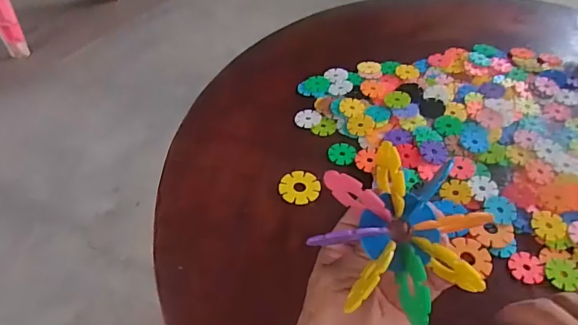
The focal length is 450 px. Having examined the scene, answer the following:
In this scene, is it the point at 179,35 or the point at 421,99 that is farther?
the point at 179,35

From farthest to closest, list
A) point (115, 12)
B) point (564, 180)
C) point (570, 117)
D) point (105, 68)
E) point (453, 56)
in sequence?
point (115, 12)
point (105, 68)
point (453, 56)
point (570, 117)
point (564, 180)

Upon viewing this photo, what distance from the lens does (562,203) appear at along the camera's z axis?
457 millimetres

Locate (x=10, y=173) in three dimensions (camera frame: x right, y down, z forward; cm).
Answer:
(-70.4, 2.7, 114.9)

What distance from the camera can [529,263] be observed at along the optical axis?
0.425m

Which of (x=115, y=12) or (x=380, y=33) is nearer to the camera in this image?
(x=380, y=33)

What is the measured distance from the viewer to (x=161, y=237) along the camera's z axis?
1.459ft

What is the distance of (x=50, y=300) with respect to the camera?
96.4 cm

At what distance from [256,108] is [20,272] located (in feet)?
2.568

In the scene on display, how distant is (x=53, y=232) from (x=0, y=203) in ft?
0.569

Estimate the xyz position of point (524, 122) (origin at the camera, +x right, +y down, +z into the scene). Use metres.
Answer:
(0.280, -0.047, 0.539)

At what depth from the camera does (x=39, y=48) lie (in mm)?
1454

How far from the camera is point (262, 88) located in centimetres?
59.3

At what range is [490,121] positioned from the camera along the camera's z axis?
1.737 feet

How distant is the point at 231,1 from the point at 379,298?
1.573m

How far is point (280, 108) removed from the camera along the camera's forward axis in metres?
0.568

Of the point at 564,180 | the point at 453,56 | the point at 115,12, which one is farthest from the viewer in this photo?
the point at 115,12

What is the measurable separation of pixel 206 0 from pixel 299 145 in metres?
1.335

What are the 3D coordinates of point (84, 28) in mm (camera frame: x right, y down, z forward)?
(-683, -447, 1515)

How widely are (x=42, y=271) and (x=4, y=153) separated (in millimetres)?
353

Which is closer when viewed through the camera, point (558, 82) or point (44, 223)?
point (558, 82)

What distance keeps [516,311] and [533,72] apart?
1.362ft

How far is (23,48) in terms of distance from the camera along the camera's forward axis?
1427 millimetres
